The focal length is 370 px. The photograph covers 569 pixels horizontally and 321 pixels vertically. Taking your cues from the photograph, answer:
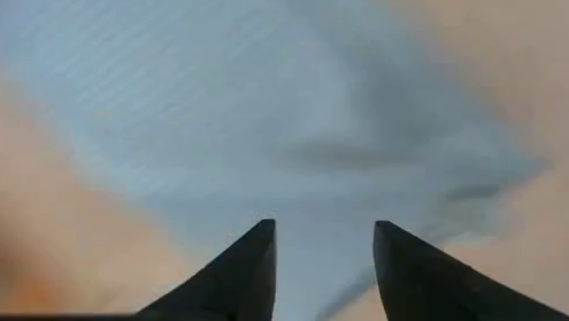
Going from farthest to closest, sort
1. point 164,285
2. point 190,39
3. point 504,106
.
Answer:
point 164,285
point 190,39
point 504,106

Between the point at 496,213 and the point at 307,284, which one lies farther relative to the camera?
the point at 307,284

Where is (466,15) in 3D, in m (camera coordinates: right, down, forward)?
(0.092, -0.073, 0.189)

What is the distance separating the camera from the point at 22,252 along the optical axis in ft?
0.979

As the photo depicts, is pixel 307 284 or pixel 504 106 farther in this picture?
pixel 307 284

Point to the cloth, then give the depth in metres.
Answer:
[273, 121], 0.226 metres

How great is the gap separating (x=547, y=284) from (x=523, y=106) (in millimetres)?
105

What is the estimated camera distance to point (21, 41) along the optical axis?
0.256 meters

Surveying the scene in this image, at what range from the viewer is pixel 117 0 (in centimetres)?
23.3

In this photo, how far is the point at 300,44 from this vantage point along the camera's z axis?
212mm

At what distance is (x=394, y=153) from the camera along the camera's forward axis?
0.212 m

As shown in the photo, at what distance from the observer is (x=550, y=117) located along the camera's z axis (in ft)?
0.620

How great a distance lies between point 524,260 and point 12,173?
13.87 inches

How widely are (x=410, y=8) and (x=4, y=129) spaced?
285 mm

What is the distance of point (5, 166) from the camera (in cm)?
28.3

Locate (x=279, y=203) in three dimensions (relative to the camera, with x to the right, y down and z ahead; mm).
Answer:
(-3, 27, 236)

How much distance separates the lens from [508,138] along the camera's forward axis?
0.642ft

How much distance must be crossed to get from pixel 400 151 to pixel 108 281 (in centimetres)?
23.4
